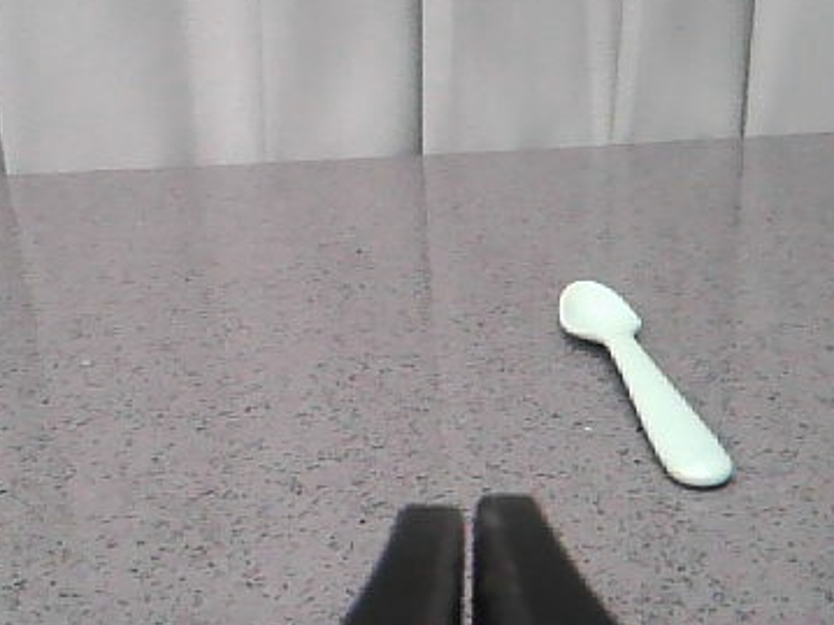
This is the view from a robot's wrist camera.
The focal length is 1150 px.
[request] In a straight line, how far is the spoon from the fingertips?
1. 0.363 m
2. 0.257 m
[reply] 1
